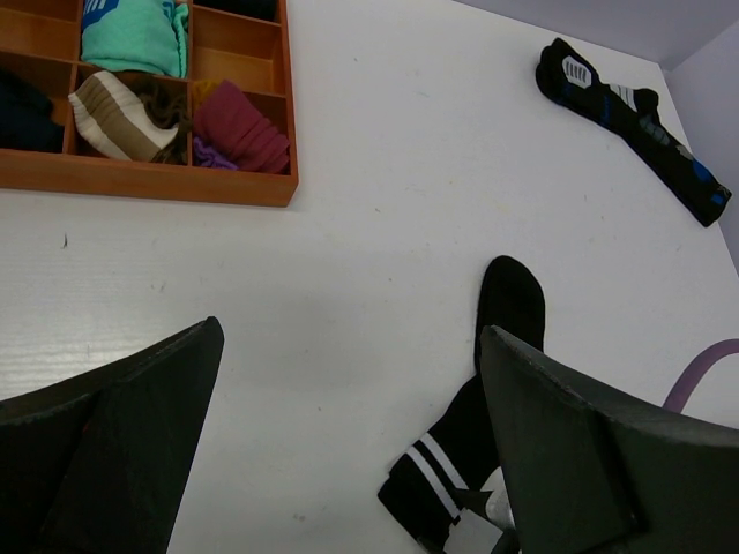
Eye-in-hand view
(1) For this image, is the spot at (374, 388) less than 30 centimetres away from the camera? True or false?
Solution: false
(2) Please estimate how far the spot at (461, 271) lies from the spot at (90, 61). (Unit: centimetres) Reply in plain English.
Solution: distance from the spot at (461, 271) to the spot at (90, 61) is roughly 37.9 centimetres
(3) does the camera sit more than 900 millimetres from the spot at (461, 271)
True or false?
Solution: false
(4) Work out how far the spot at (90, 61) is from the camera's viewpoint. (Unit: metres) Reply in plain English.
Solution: The camera is separated from the spot at (90, 61) by 0.345 metres.
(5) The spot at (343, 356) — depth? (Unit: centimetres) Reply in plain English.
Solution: From the lens, the spot at (343, 356) is about 40.6 centimetres away.
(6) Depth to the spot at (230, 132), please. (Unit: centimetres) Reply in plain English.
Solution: The camera sees the spot at (230, 132) at a depth of 36.8 centimetres.
